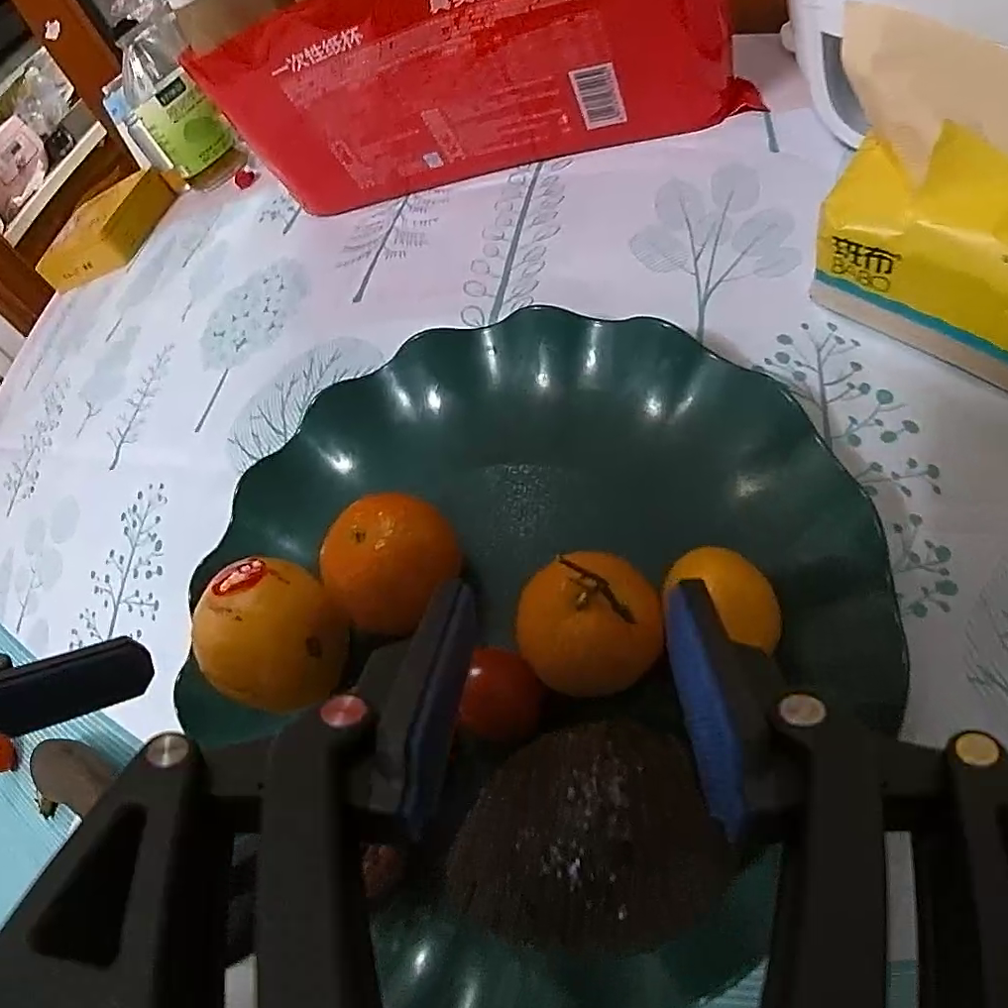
Operator: For this image, determine the depth of the dark green wavy plate. A rough figure will do.
Robot: 213mm.
Operator: is the large orange near (586,647) thinner than 20mm across
Yes or no?
Robot: no
Operator: camera to the yellow box near (107,231) distance pls
A rough figure will do.
Robot: The depth is 421mm.
Operator: I'd like the distance from the camera to the red package near (558,30). A rough figure will do.
Robot: Maybe 238mm.
